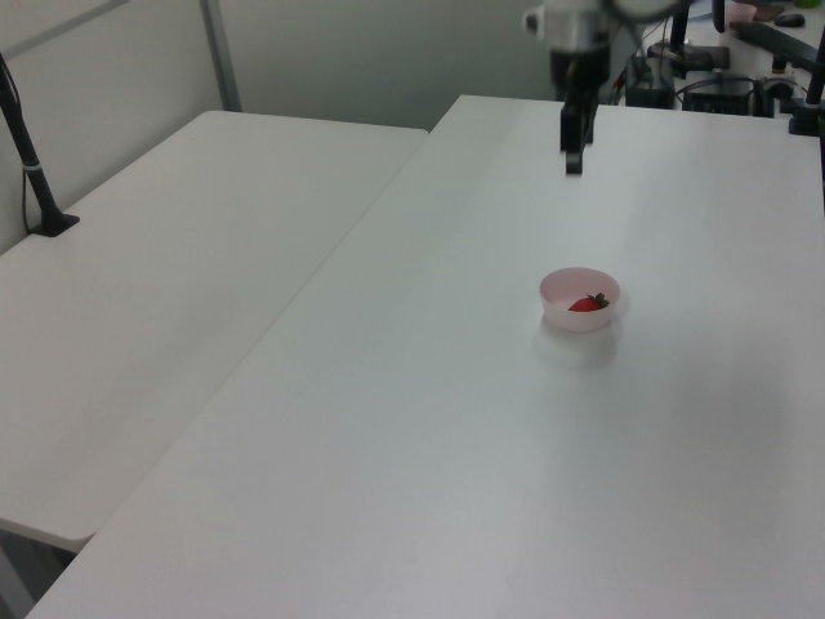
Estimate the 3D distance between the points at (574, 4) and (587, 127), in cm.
15.8
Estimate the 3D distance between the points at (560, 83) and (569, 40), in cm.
6.2
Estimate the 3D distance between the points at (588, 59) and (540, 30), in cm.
7.9
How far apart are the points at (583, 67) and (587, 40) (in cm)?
3.6
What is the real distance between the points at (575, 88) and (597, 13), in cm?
9.5
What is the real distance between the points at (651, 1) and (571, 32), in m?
0.14
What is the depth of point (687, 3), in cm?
81.0
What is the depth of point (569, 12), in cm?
92.6
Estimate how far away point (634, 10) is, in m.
0.82
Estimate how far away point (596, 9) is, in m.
0.92
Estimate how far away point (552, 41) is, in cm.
96.6
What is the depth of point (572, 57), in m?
0.97
